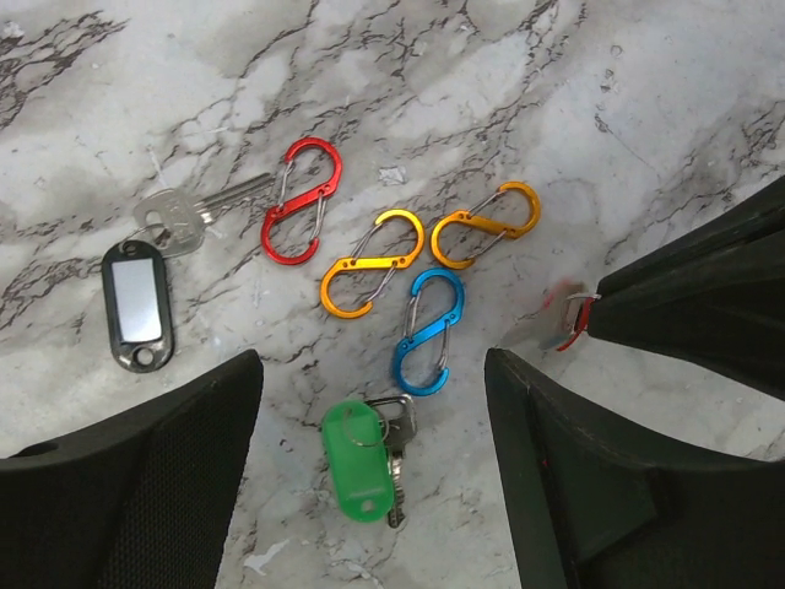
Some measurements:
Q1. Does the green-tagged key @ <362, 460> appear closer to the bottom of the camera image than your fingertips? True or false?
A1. true

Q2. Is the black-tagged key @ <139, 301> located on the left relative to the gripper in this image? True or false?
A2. true

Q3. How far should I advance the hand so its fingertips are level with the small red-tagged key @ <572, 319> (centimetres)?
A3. 1.4

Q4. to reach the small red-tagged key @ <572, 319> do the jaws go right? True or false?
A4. true

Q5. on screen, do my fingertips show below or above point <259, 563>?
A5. above

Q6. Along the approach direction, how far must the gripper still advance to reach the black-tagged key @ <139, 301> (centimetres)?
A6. 3.1

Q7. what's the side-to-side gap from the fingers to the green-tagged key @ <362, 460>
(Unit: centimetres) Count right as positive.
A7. -0.6

